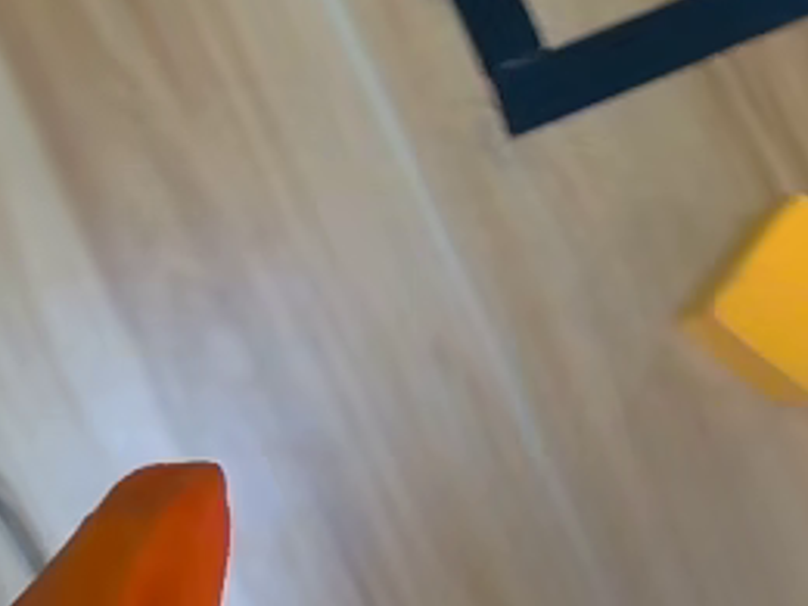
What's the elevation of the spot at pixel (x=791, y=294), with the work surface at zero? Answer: 38 mm
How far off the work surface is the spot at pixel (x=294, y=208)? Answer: 0 mm
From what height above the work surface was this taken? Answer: 341 mm
